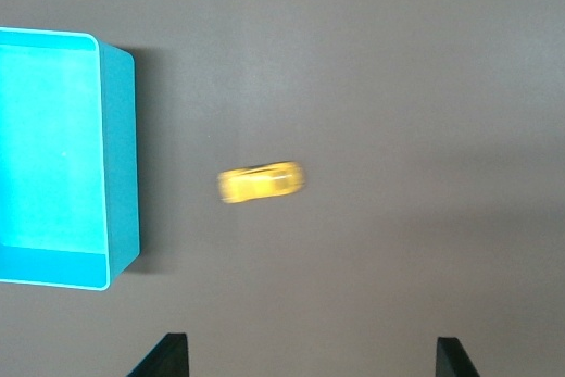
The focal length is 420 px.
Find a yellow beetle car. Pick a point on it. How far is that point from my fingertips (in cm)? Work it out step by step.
Where the fingertips would meet: at (313, 360), depth ≈ 16.4 cm
Yellow beetle car: at (277, 179), depth ≈ 61.4 cm
Forward = object depth - fingertip depth = 61.4 - 16.4 = 45.0 cm
Right of the fingertips ≈ -8.1 cm
Down from the fingertips ≈ -9.4 cm
Distance = √(forward² + right² + down²) = √(45.0² + (-8.1)² + (-9.4)²) = 46.7 cm
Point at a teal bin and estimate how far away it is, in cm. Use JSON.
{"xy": [62, 125], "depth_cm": 61.3}
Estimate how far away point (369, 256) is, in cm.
63.5
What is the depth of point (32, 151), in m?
0.623
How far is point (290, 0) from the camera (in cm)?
56.2
